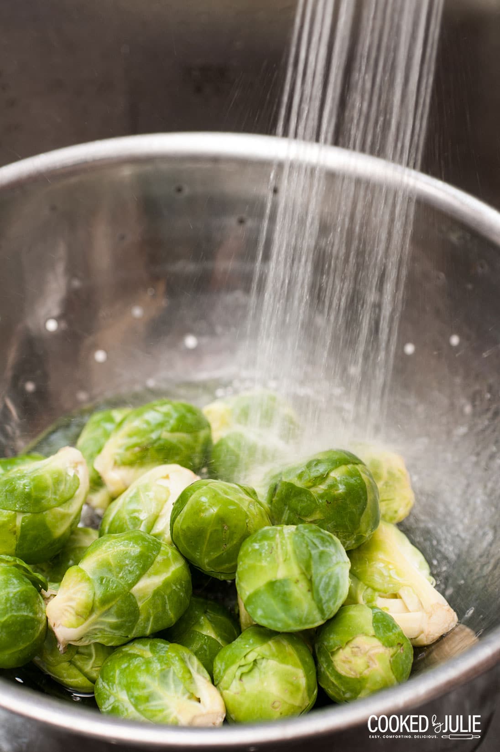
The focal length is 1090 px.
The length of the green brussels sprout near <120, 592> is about 42 millimeters.
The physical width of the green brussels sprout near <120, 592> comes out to 30 millimeters.
